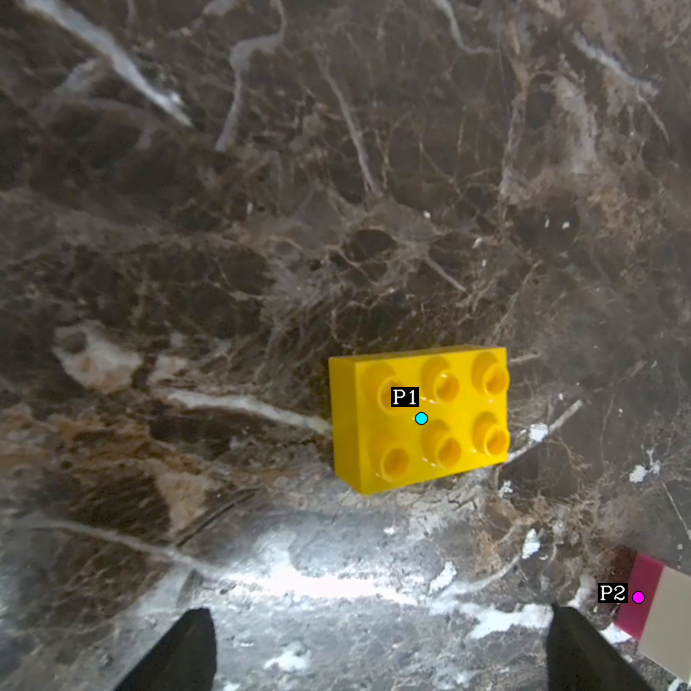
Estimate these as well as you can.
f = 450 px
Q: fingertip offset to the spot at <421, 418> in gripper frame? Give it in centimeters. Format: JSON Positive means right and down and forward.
{"right_cm": 1.1, "down_cm": -2.6, "forward_cm": 3.9}

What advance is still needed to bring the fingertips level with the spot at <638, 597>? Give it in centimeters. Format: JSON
{"estimate_cm": 6.6}

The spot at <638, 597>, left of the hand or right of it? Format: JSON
{"estimate": "right"}

